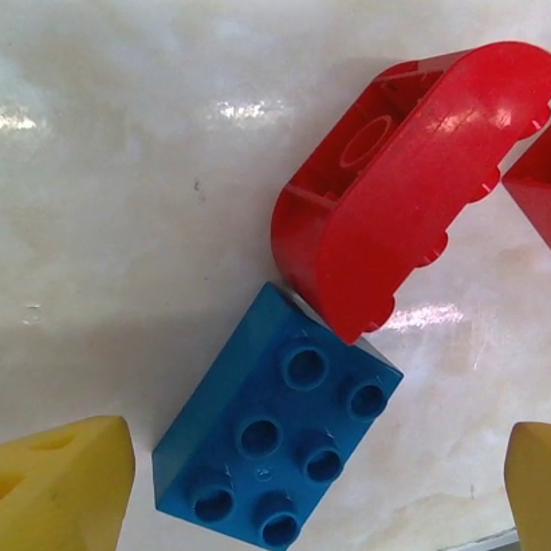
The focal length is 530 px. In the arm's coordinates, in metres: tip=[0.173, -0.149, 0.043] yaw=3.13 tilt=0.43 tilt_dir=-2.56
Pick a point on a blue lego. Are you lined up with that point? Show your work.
Blue lego: pixel (268, 429)
Spot straight below the gripper: (295, 410)
Offset right in the picture ≈ -0.006 m
Offset up in the picture ≈ -0.003 m
Picture right, in the arm's axes = (cos(yaw), sin(yaw)) = (cos(3.13), sin(3.13)) = (-1.000, 0.012)
Picture up, in the arm's axes = (-sin(yaw), cos(yaw)) = (-0.012, -1.000)
Move = offset right · picture right + offset up · picture up = -0.006 · (-1.000, 0.012) + (-0.003) · (-0.012, -1.000) = (0.006, 0.003) m
New position = tip + move = (0.173, -0.149) + (0.006, 0.003) = (0.179, -0.146) m
Length of the move = √(0.006² + 0.003²) = 0.007 m
Lined up (within 0.02 m)? 0.007 < 0.02, so yes
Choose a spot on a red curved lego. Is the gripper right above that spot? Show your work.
Red curved lego: pixel (365, 212)
Spot straight below the gripper: (295, 410)
Offset right in the picture ≈ 0.008 m
Offset up in the picture ≈ 0.042 m
Picture right, in the arm's axes = (cos(yaw), sin(yaw)) = (cos(3.13), sin(3.13)) = (-1.000, 0.012)
Picture up, in the arm's axes = (-sin(yaw), cos(yaw)) = (-0.012, -1.000)
Move = offset right · picture right + offset up · picture up = 0.008 · (-1.000, 0.012) + 0.042 · (-0.012, -1.000) = (-0.009, -0.042) m
New position = tip + move = (0.173, -0.149) + (-0.009, -0.042) = (0.164, -0.191) m
Length of the move = √((-0.009)² + (-0.042)²) = 0.043 m
Lined up (within 0.02 m)? 0.043 ≥ 0.02, so no
